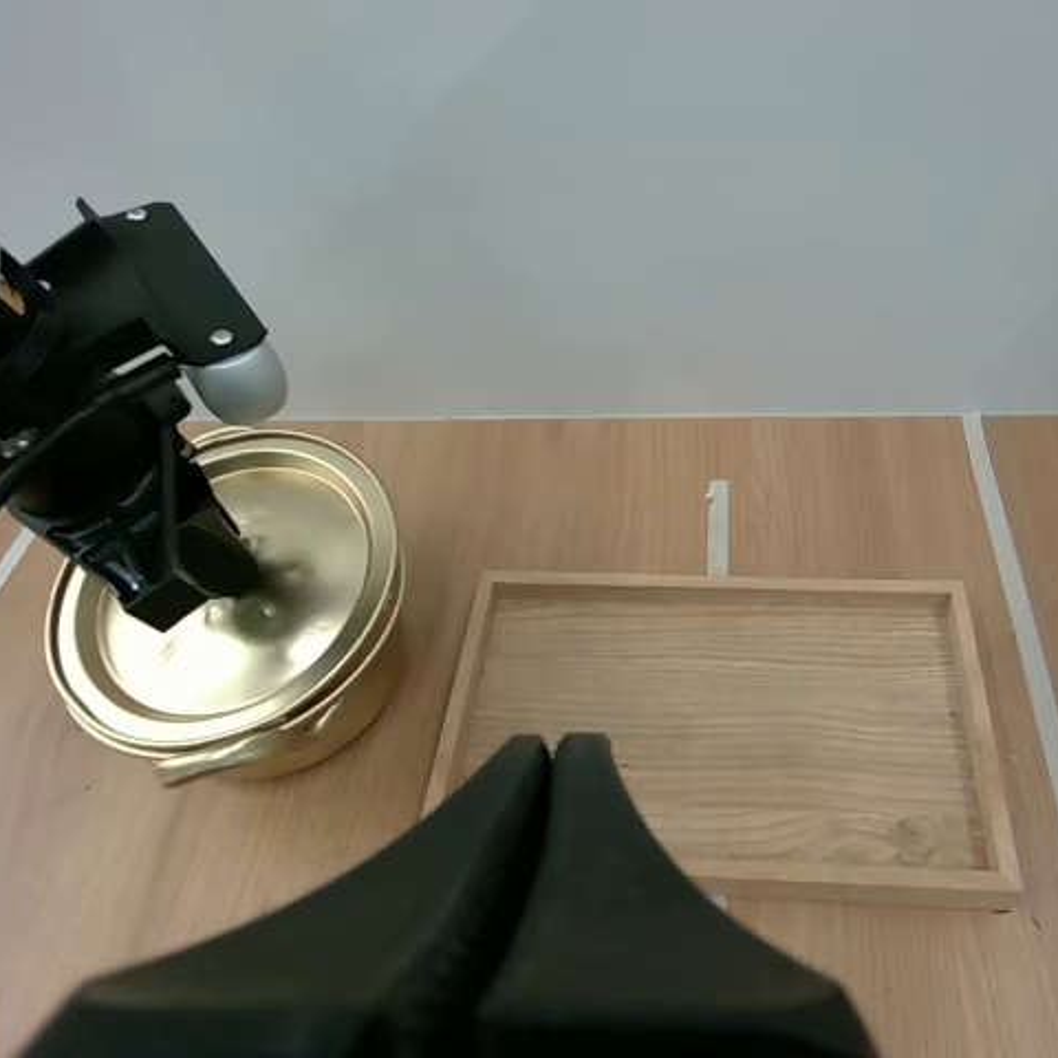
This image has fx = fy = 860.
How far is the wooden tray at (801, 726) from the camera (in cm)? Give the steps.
Real size ≈ 25.8 cm
Edges: (443, 732), (994, 745)
Size in the image = √((994 - 443)² + (745 - 732)²) = 551 px
Distance = focal length × real size / size in the image = 860 × 25.8 / 551 = 40.3 cm
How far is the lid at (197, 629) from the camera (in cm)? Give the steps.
Real size ≈ 17.4 cm
Edges: (90, 732), (366, 470)
Size in the image = √((366 - 90)² + (732 - 470)²) = 381 px
Distance = focal length × real size / size in the image = 860 × 17.4 / 381 = 39.3 cm
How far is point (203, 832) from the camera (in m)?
0.42
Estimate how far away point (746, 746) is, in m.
0.42
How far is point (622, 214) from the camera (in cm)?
46.7
